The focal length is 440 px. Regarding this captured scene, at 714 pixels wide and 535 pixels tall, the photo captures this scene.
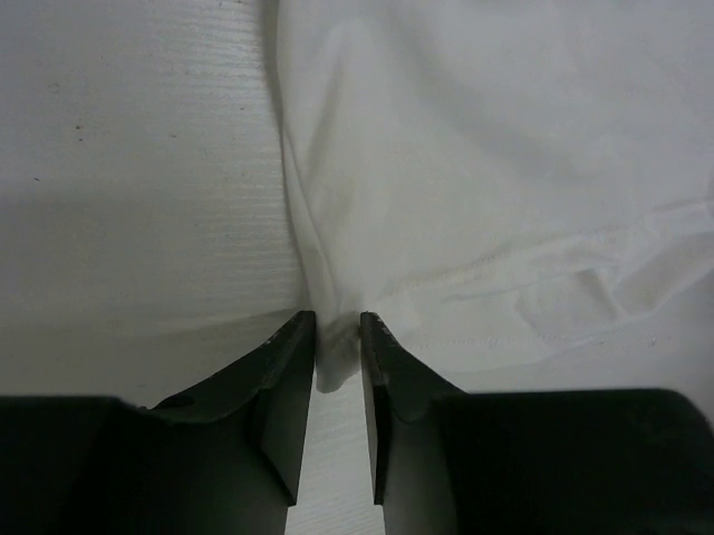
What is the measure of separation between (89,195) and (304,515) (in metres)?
0.149

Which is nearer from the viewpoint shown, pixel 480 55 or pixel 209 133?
pixel 209 133

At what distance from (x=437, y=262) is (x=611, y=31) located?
4.72 inches

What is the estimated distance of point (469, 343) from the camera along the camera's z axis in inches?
7.52

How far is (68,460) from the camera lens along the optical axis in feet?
0.106

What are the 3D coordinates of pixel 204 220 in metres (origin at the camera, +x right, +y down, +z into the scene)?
(-0.045, -0.017, 0.137)

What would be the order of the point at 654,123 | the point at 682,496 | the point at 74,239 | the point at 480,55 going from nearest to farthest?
the point at 682,496, the point at 74,239, the point at 480,55, the point at 654,123

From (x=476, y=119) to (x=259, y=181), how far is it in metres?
0.084

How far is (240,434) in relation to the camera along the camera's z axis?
0.066m

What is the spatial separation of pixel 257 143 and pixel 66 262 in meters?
0.066

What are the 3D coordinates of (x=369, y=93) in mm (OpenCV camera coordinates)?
(7, -60, 144)

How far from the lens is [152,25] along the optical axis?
4.64 inches

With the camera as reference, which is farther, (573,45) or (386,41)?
(573,45)

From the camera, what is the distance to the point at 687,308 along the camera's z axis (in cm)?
24.9

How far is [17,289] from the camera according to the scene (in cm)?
12.2

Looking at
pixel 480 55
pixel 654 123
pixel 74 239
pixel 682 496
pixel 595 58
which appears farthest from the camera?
pixel 654 123

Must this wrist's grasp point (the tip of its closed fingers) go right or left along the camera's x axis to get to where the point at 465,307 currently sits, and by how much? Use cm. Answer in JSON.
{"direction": "right", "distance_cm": 5.4}

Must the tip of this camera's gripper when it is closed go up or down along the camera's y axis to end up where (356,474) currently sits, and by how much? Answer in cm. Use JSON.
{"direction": "down", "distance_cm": 7.0}

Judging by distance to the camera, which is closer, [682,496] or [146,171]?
[682,496]

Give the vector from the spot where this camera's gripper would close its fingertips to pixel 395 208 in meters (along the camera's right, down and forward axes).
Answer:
(0.022, -0.040, 0.010)

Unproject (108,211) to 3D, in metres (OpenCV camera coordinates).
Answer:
(-0.070, -0.018, 0.126)

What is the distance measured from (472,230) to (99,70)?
136 mm

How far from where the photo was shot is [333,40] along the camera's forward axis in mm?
135

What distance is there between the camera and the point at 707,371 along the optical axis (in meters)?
0.277

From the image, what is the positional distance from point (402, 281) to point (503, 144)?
0.067 m

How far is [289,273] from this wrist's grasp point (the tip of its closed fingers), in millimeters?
23

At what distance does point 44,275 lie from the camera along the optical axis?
0.406ft
